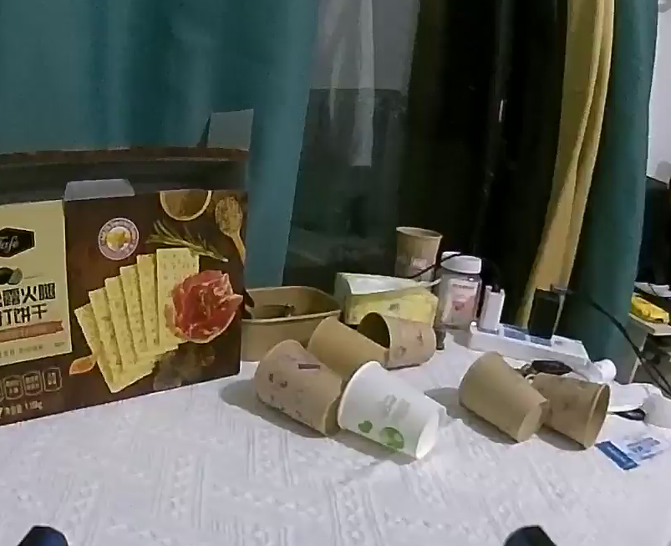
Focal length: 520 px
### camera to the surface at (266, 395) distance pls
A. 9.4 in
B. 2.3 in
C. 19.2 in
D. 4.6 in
C

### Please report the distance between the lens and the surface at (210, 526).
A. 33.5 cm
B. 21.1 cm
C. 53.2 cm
A

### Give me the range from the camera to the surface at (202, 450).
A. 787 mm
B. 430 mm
B

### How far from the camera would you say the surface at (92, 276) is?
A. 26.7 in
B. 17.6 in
B

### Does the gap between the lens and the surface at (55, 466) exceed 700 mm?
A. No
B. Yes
A

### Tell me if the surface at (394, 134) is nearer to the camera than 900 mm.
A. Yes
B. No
B

